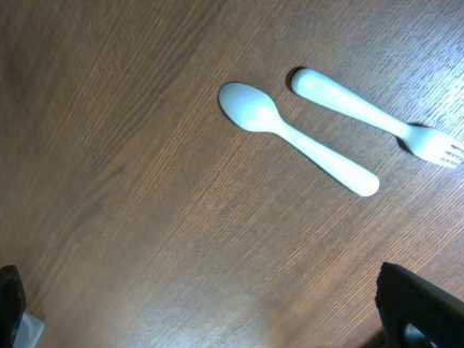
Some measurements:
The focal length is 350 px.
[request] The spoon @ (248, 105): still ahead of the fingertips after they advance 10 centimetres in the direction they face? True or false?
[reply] True.
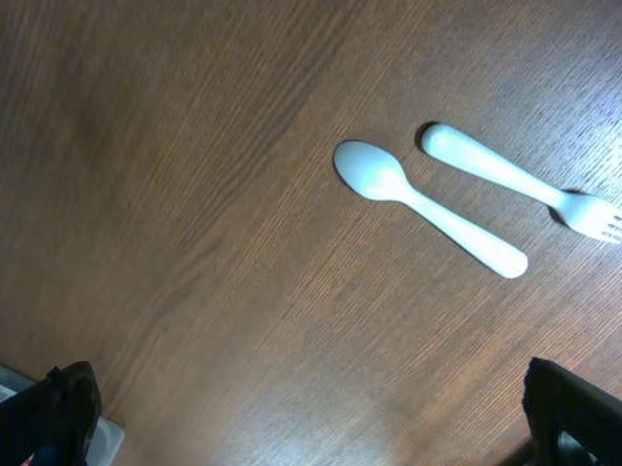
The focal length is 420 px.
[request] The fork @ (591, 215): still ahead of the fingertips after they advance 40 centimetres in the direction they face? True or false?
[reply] False.
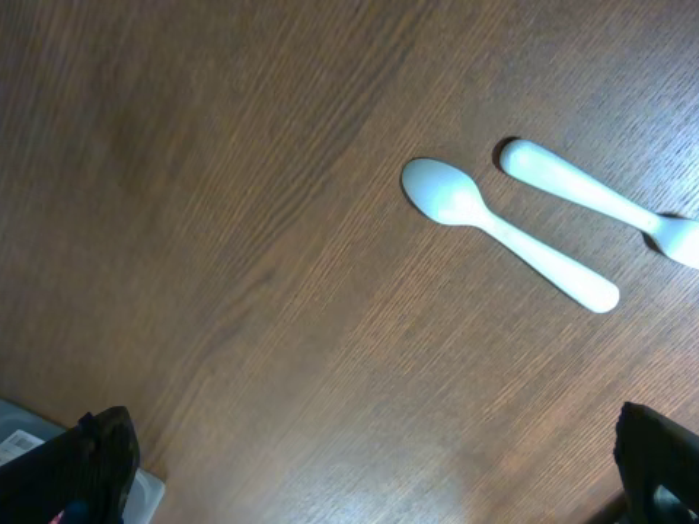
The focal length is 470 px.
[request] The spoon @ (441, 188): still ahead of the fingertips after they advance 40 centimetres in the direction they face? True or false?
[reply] False.
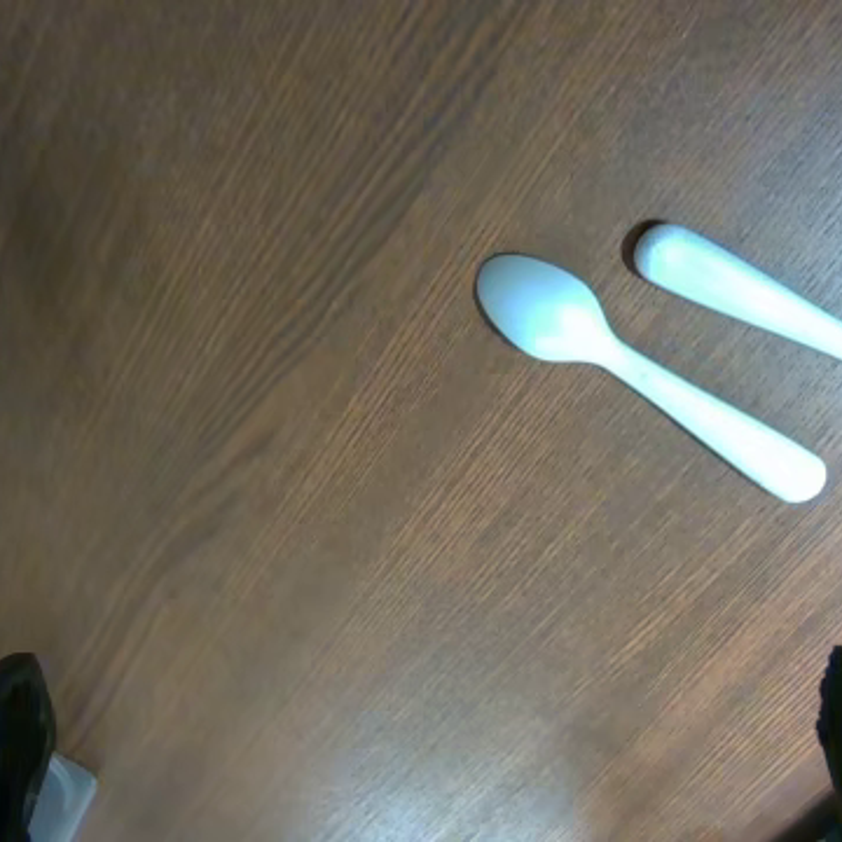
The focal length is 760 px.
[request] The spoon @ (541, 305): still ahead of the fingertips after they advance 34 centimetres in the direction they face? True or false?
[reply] False.
